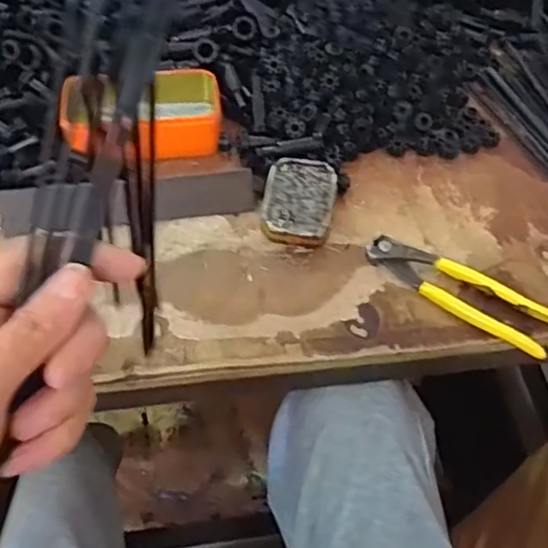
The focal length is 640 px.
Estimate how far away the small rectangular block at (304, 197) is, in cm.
58.9
